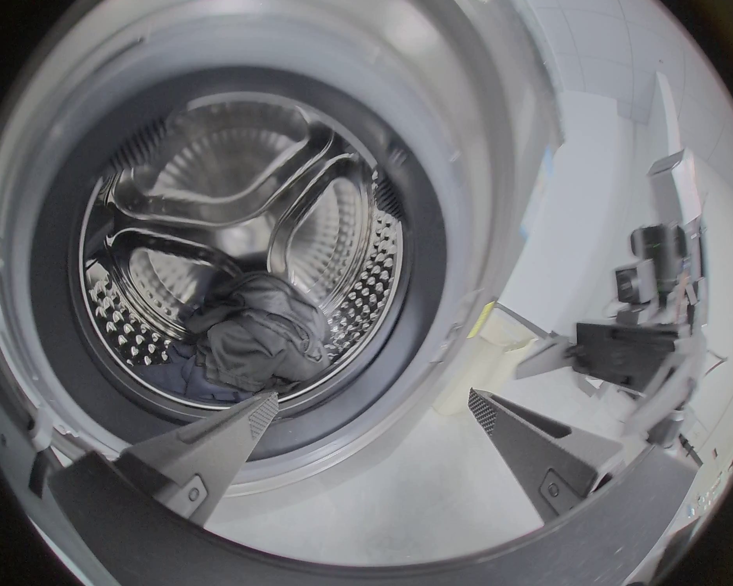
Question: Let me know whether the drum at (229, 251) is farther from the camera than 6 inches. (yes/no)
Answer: Yes

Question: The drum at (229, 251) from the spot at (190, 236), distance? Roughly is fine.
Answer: Around 3 inches

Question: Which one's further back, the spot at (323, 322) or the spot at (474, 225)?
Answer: The spot at (323, 322)

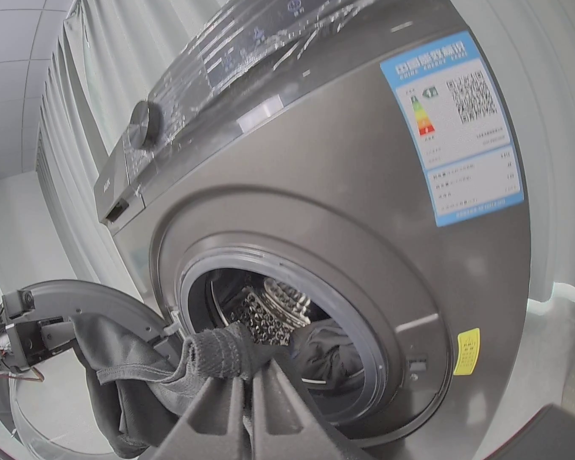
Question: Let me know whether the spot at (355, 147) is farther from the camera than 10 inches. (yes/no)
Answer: No

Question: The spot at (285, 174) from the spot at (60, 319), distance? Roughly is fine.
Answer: Around 17 inches

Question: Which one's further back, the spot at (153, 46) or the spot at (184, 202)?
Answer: The spot at (153, 46)

